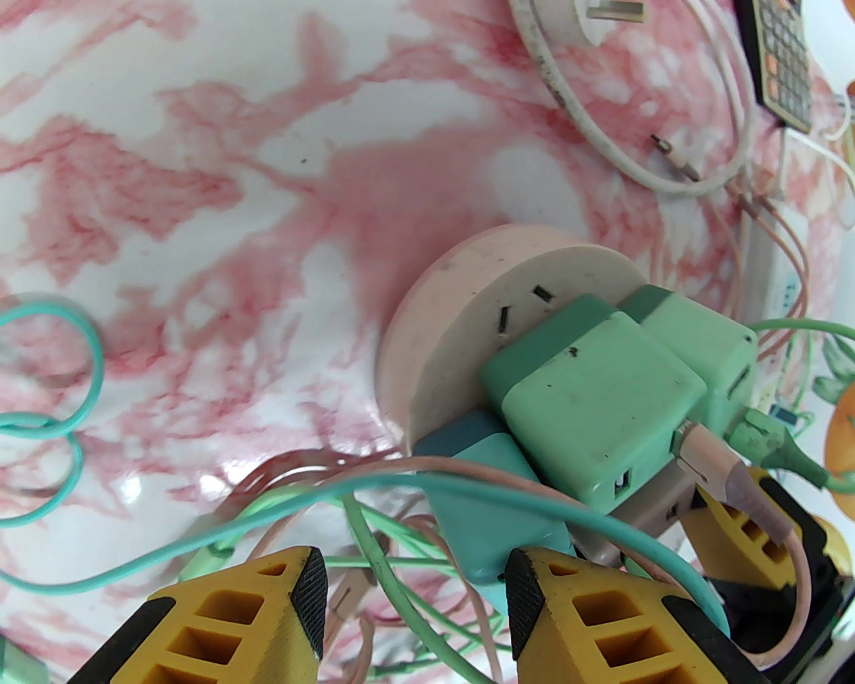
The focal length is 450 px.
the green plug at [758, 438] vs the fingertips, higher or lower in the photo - Higher.
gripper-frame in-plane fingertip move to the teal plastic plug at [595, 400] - Right: 4.6 cm, up: 2.8 cm.
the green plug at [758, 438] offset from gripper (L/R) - Right: 10.6 cm.
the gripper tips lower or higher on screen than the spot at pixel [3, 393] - Lower.
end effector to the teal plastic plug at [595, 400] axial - 1.6 cm.
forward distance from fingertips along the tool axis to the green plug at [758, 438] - 1.0 cm.
